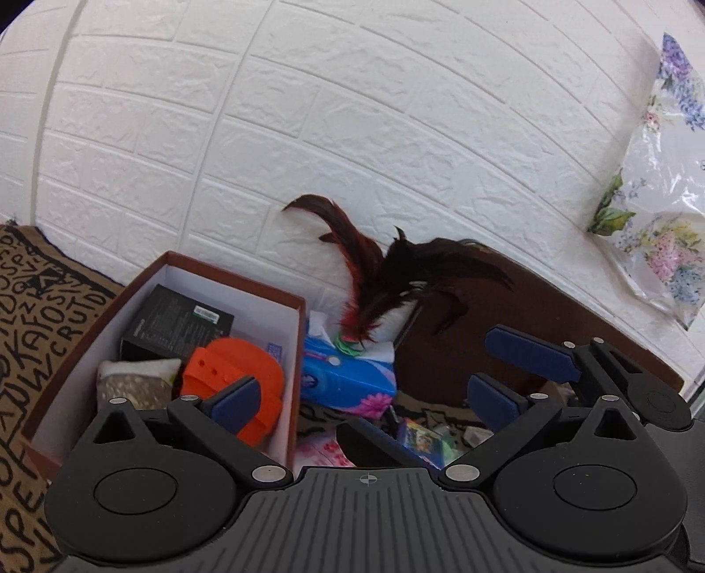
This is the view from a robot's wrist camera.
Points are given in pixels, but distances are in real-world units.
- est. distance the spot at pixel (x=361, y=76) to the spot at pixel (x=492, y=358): 42 centimeters
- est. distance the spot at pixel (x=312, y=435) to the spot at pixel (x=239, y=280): 20 centimeters
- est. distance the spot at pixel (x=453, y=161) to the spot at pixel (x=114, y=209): 45 centimeters
